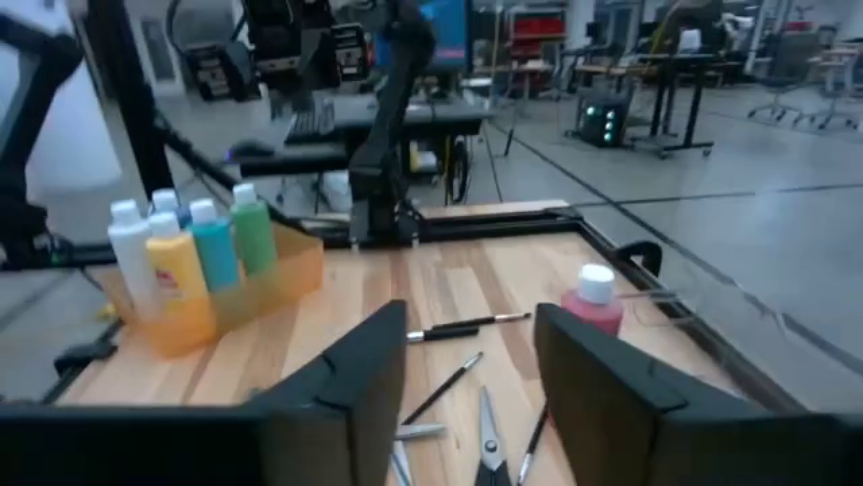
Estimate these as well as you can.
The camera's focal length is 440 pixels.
> How wide is the white cap at pixel (595, 276), so I know how far to open the claw?
[a] 11.1cm
[b] 23.0cm
[c] 2.6cm
[d] 5.3cm
c
> How far is the white cap at pixel (595, 276) located from the red bottle at pixel (588, 301)?
2.2cm.
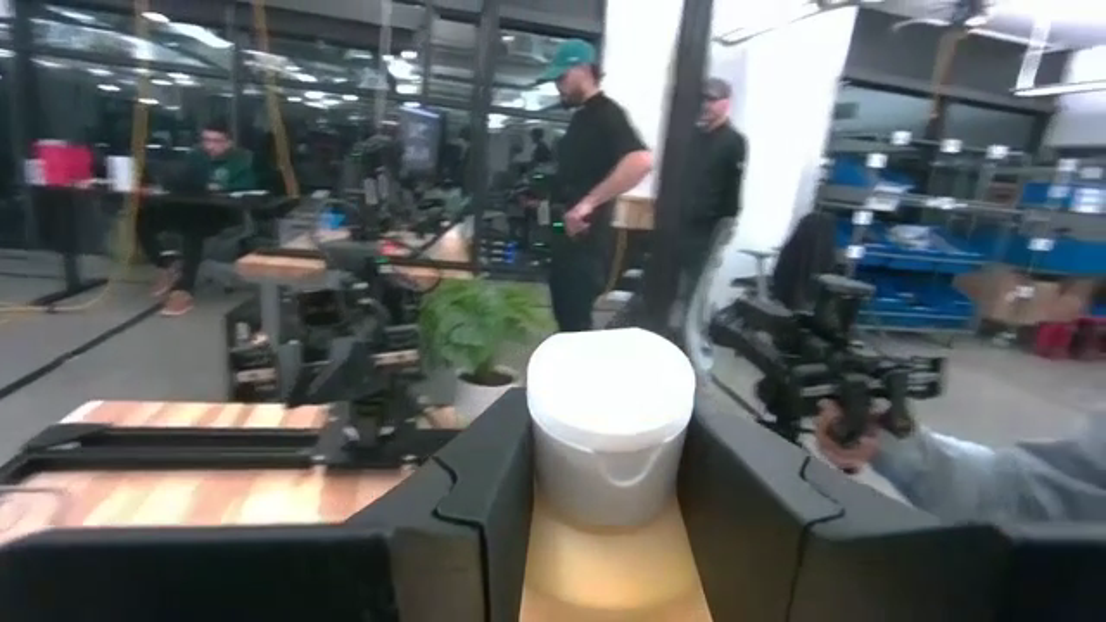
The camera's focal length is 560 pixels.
> How far is the grey hoodie at pixel (1027, 482) located from the white cap at pixel (609, 377)?
[a] 44.8cm
[b] 95.8cm
b
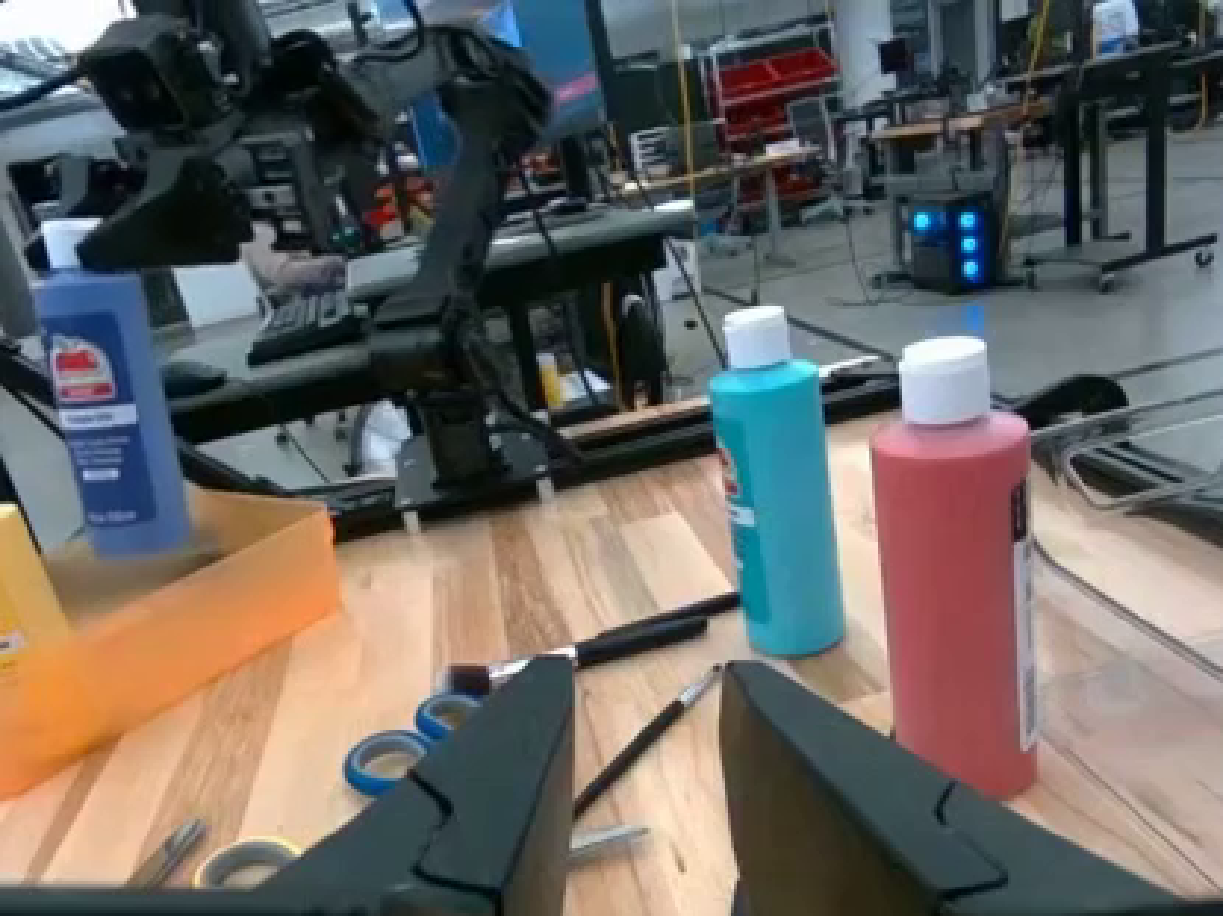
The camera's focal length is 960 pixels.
> How far is the pink bottle at pixel (956, 446) located from the white cap at pixel (944, 363)?
[a] 8.1cm
[b] 4.6cm
[c] 2.6cm
c
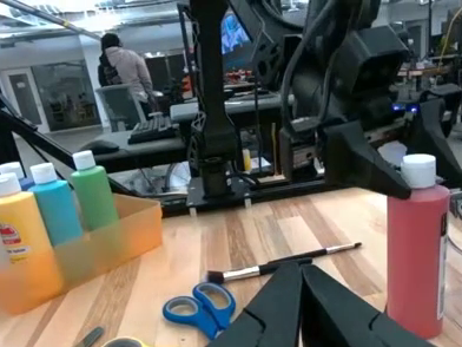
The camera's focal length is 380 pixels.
> How far is the white cap at pixel (420, 164) located from the bottle at pixel (417, 214)?
[a] 2.0cm
[b] 2.8cm
[c] 3.9cm
[d] 1.4cm
c
